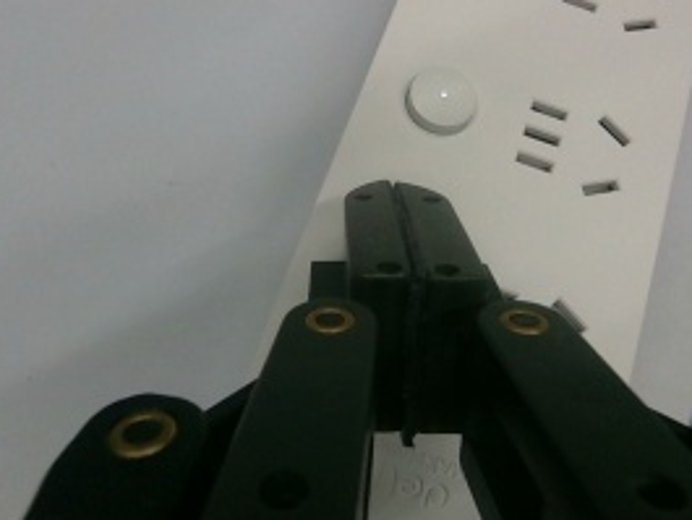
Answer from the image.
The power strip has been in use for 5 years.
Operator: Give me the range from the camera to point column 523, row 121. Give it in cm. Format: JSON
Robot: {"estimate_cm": 11.9}
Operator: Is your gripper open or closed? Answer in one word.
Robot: Closed
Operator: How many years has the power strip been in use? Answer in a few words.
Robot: 5 years
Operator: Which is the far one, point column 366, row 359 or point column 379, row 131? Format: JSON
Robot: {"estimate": "point column 379, row 131"}
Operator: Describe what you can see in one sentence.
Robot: My black gripper is held over a white power strip with slotted sockets and a round white button, lying on a pale surface.
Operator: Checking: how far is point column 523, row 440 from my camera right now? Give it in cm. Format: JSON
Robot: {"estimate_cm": 6.2}
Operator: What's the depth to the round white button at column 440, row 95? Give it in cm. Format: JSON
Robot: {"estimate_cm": 11.6}
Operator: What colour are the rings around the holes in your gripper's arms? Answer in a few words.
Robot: Brassy gold
